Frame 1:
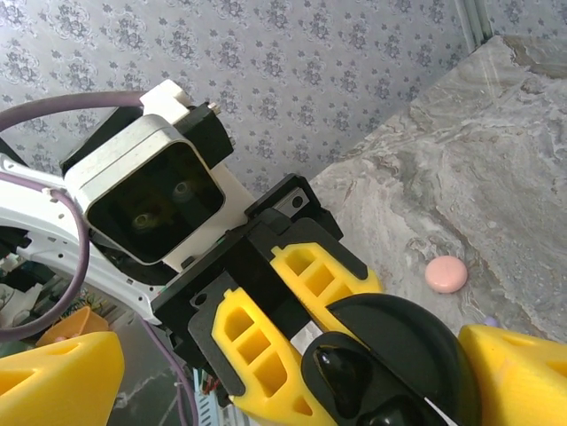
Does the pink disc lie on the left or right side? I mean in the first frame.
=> Right
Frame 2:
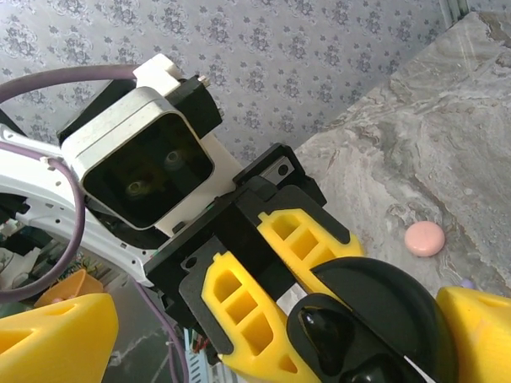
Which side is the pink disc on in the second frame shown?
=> Right
